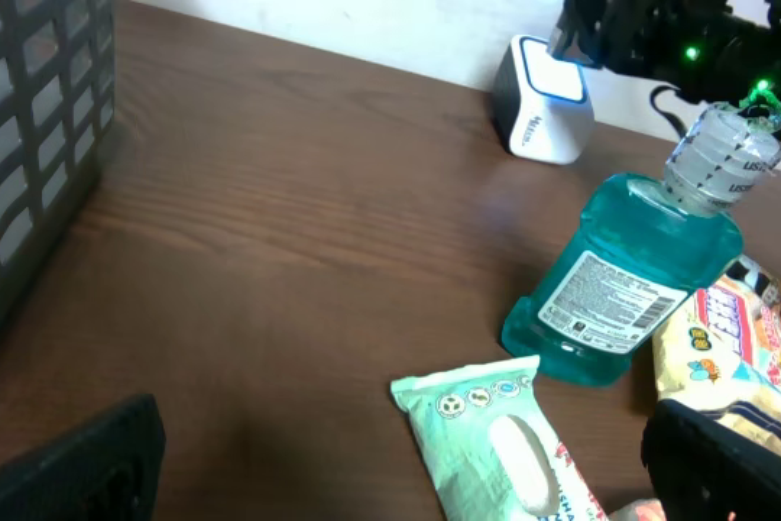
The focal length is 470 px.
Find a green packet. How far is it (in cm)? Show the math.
Location: (504, 472)
Opposite edges: (432, 478), (551, 428)
Size in pixels = √((551 - 432)² + (478 - 428)²) = 129 px
Real size ≈ 6.0 cm
Depth = focal length · real size / size in pixels = 470 · 6.0 / 129 = 21.9 cm
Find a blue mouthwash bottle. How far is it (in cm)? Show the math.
Location: (654, 245)
Opposite edges: (592, 196), (691, 293)
Size in pixels = √((691 - 592)² + (293 - 196)²) = 139 px
Real size ≈ 7.0 cm
Depth = focal length · real size / size in pixels = 470 · 7.0 / 139 = 23.7 cm
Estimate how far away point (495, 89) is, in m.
0.55
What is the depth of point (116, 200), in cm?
29.3
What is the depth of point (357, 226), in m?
0.34
